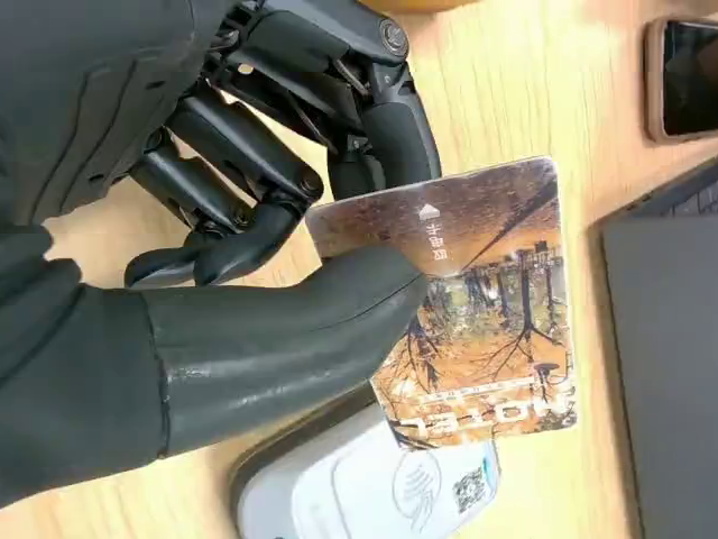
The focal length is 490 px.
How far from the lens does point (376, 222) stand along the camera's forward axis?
5.06 inches

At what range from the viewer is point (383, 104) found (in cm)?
13.3

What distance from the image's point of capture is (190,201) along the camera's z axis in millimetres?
160

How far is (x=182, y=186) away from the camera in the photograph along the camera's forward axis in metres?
0.158

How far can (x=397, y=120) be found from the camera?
133 millimetres
